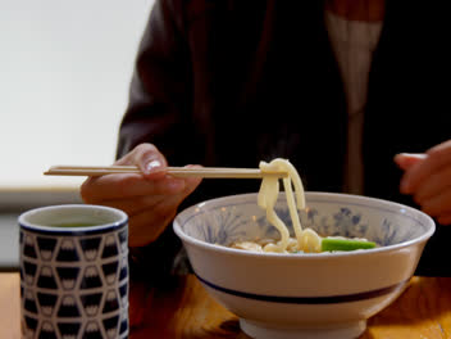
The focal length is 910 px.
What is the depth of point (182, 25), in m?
1.08
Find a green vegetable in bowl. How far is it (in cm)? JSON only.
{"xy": [344, 244], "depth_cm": 72.7}
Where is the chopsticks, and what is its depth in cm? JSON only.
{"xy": [169, 171], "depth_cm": 73.3}
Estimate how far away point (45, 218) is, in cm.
61.9
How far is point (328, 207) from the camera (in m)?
0.81
